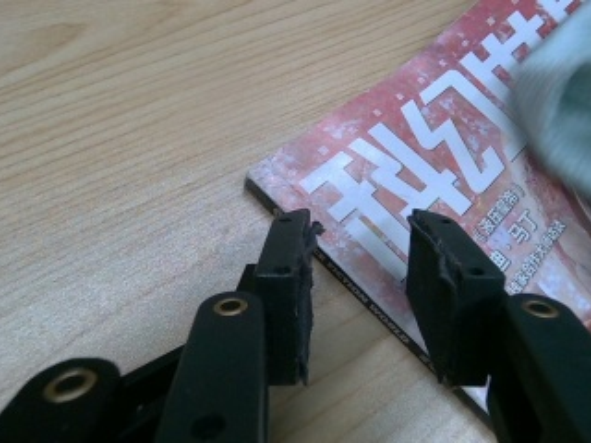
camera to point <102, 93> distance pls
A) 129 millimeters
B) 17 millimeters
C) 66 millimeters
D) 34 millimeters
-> A
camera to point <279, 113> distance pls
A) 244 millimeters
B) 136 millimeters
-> B
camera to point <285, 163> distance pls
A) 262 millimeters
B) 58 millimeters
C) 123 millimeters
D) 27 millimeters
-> C
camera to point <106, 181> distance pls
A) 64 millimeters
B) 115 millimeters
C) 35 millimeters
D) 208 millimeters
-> B
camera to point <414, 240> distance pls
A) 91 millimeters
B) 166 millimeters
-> A
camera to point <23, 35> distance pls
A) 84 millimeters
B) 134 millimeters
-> B
